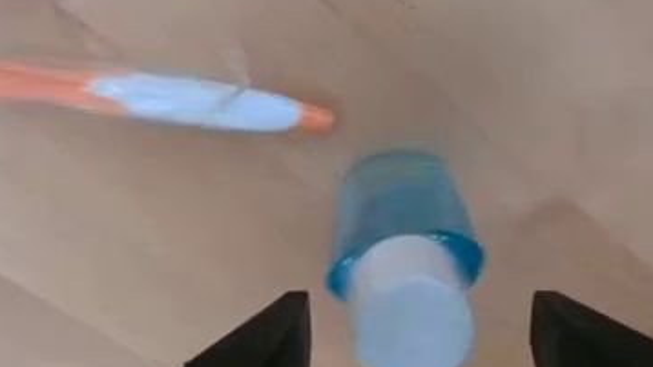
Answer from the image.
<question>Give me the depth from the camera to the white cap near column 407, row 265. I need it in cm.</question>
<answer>Around 10.9 cm.</answer>
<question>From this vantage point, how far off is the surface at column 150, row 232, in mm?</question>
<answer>Around 201 mm.</answer>
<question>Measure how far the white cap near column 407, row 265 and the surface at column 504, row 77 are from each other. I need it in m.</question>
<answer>Around 0.089 m.</answer>
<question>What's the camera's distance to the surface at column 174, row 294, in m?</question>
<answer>Around 0.209 m.</answer>
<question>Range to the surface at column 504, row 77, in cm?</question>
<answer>Around 17.4 cm.</answer>
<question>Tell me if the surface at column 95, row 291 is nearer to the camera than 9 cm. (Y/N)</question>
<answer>N.</answer>
